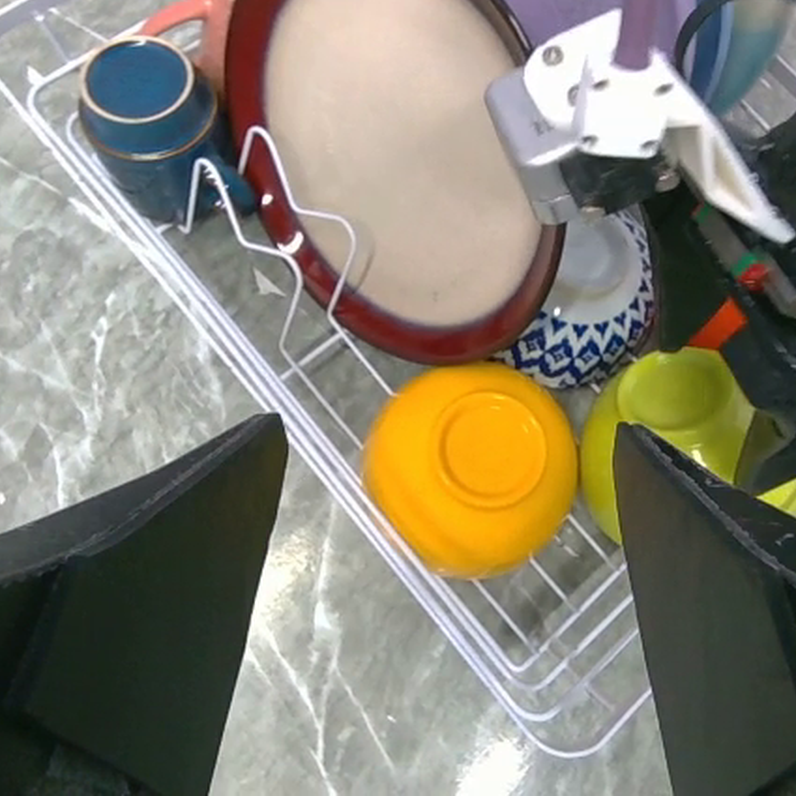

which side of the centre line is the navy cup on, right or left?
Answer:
left
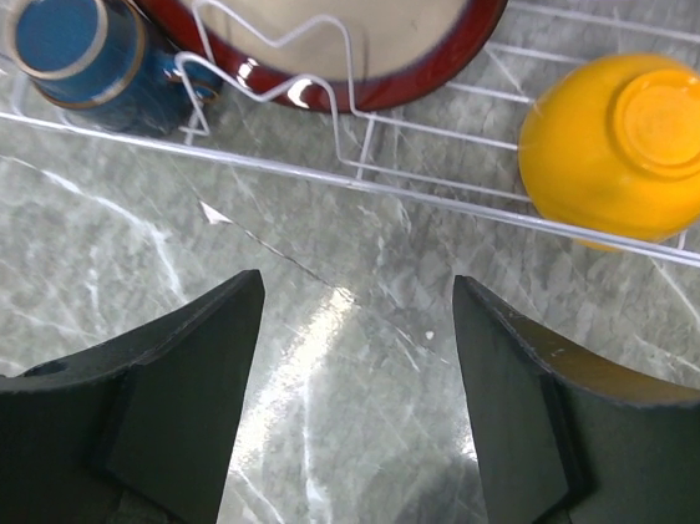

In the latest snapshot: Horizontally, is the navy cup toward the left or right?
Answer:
left
